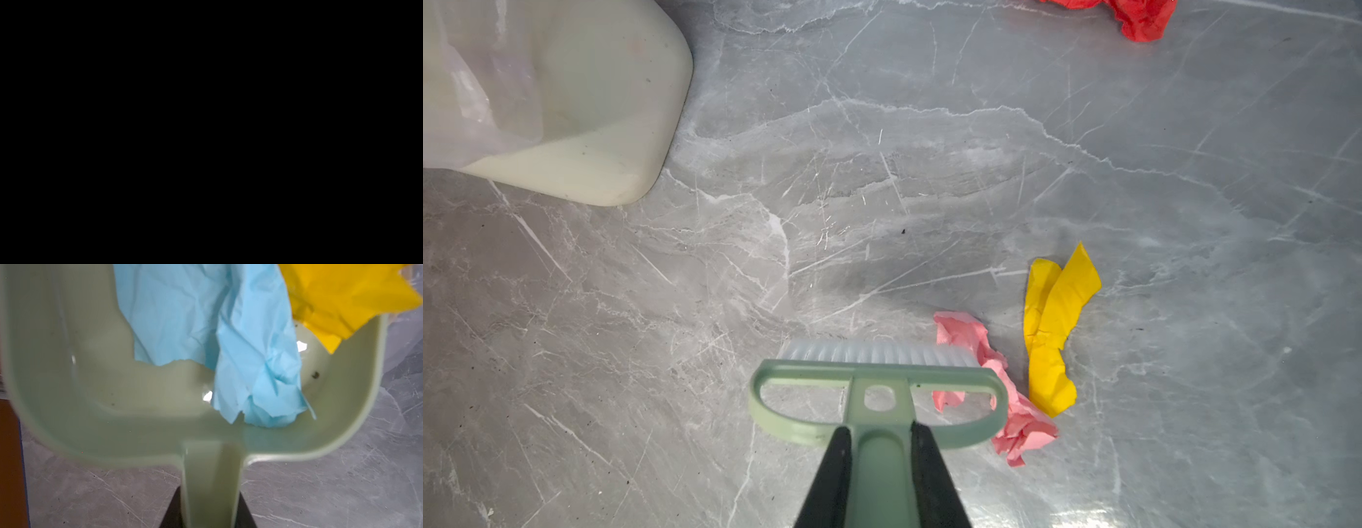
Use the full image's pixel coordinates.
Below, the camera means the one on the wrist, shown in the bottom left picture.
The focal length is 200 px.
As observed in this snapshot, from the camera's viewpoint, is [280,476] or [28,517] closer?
[280,476]

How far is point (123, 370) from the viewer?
0.085 metres

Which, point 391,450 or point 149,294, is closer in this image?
point 149,294

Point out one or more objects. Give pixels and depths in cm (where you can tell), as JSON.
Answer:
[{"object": "yellow scrap", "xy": [342, 282]}, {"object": "pale green dustpan", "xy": [65, 360]}, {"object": "light blue scrap", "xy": [200, 306], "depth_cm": 7.7}]

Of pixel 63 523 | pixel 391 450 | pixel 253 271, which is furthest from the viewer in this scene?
pixel 63 523

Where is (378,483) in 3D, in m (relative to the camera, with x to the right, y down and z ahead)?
(0.262, 0.127, 0.333)

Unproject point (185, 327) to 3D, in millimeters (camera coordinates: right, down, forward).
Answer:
(-11, -26, 80)

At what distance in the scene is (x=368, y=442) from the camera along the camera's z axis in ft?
1.126

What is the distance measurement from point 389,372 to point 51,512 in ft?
2.297

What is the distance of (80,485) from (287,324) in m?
0.510

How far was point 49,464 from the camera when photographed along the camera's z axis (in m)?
0.456

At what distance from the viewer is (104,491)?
42.2 centimetres

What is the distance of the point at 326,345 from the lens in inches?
3.22

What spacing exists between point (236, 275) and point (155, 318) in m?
0.034

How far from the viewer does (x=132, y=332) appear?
0.081m

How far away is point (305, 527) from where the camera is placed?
0.344 metres

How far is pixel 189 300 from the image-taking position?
0.251 ft

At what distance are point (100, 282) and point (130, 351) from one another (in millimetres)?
27
